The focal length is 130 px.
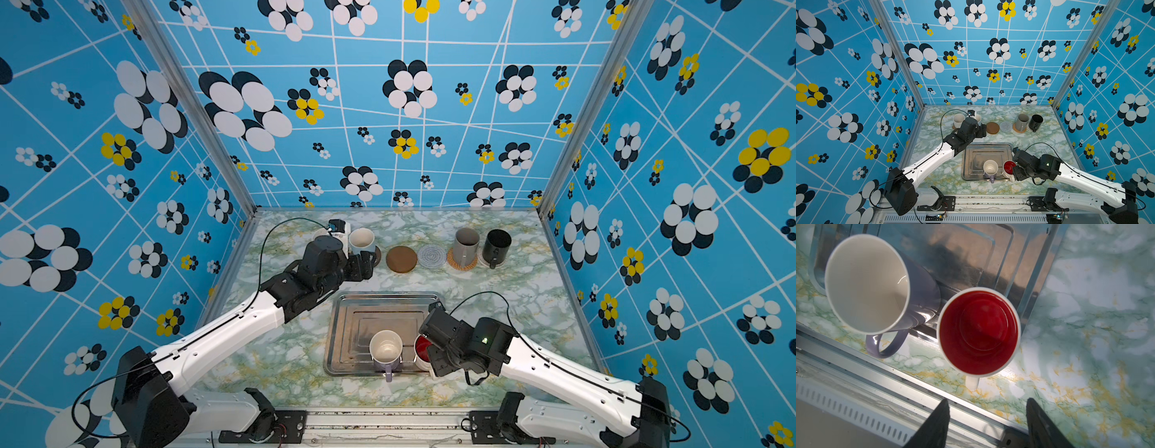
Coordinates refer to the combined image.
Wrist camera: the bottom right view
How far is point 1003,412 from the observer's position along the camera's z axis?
9.06 inches

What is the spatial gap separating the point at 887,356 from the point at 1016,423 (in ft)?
0.734

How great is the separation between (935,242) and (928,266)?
0.035 m

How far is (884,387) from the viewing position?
25.9cm

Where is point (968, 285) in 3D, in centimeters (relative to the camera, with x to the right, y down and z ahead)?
(-0.9, -7.4, 20.4)

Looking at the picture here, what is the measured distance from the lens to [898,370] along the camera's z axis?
0.814 ft

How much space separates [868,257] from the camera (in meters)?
0.151

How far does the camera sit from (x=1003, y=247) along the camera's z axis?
188 mm

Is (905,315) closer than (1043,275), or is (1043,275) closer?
(905,315)

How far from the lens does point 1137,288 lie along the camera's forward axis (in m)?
0.168

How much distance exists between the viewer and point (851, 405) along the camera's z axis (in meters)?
0.270

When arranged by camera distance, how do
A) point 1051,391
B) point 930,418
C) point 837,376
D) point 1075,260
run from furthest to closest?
point 837,376, point 1051,391, point 1075,260, point 930,418

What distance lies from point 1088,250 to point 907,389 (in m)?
0.356

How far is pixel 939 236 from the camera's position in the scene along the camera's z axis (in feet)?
0.657

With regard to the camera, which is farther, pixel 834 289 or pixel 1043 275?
pixel 1043 275

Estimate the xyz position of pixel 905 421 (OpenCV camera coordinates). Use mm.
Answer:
(-123, 144, 258)

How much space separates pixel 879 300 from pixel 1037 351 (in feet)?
0.789

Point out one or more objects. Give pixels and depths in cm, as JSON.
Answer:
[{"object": "tray", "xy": [992, 246], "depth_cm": 19.0}, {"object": "red mug", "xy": [979, 329], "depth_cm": 20.8}]
